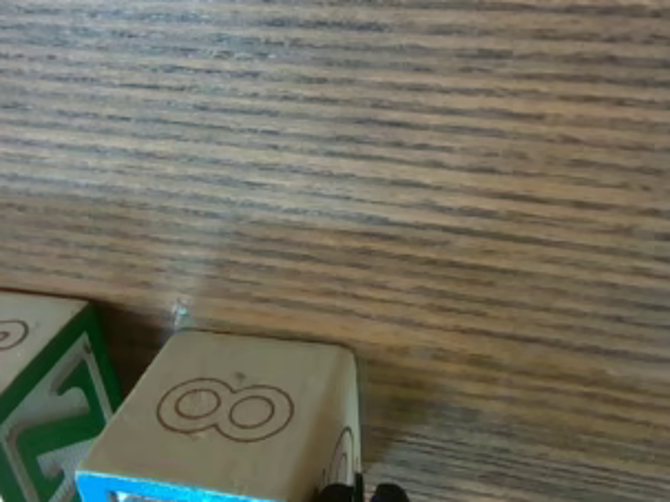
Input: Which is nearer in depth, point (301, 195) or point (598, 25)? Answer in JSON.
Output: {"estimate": "point (598, 25)"}
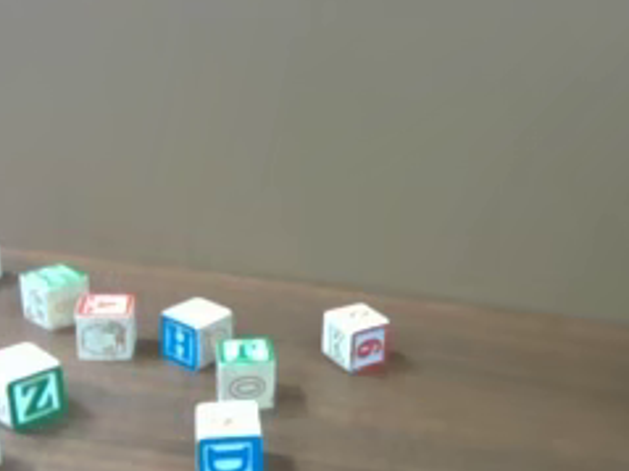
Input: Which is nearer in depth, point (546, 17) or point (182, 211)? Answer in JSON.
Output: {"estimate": "point (546, 17)"}
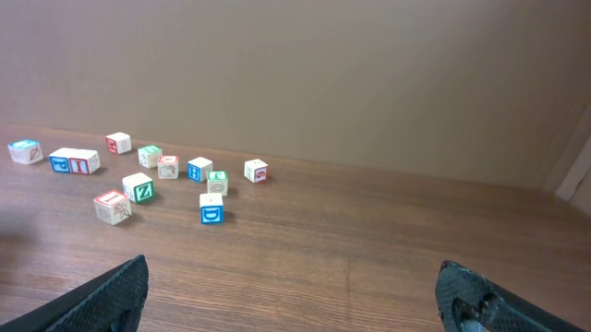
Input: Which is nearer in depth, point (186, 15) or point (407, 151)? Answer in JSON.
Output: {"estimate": "point (186, 15)"}
